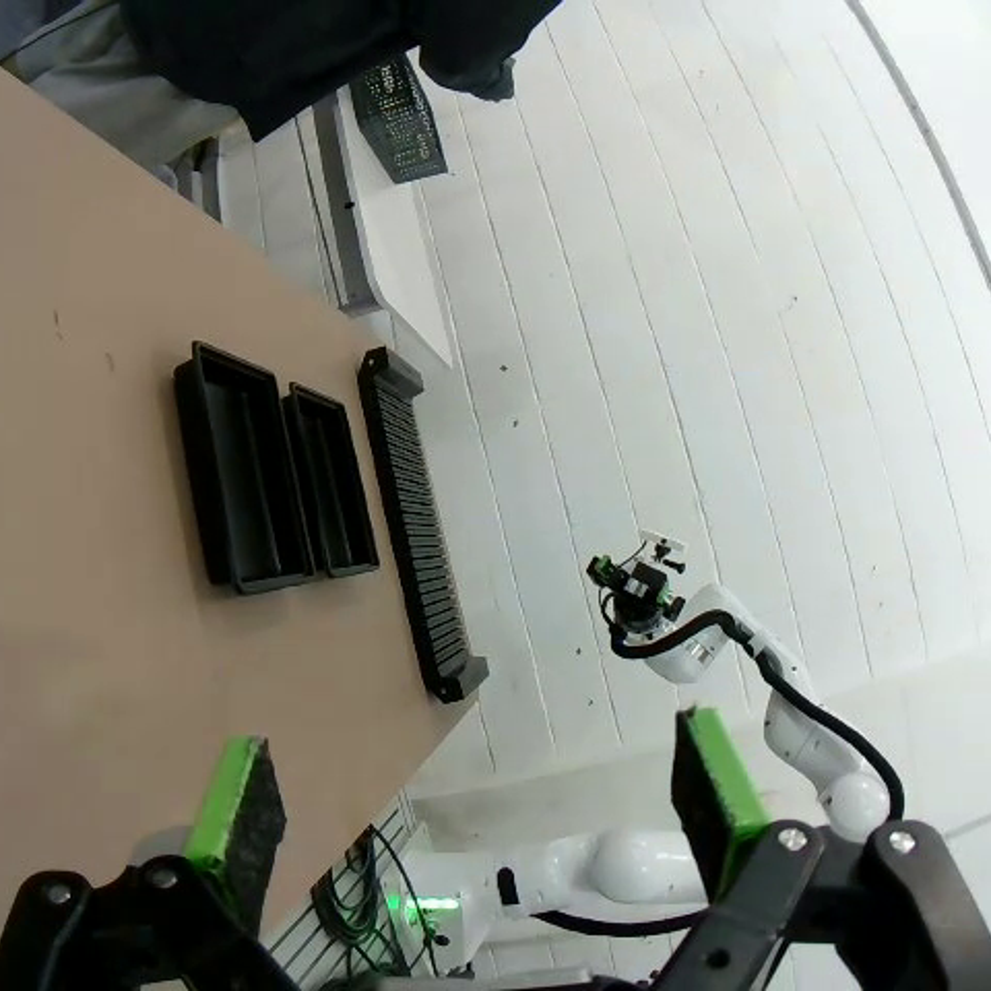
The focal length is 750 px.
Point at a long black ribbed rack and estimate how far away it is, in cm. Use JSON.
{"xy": [387, 380], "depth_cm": 101.2}
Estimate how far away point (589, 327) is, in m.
2.136
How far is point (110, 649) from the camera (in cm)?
38.1
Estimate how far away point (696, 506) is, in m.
2.041
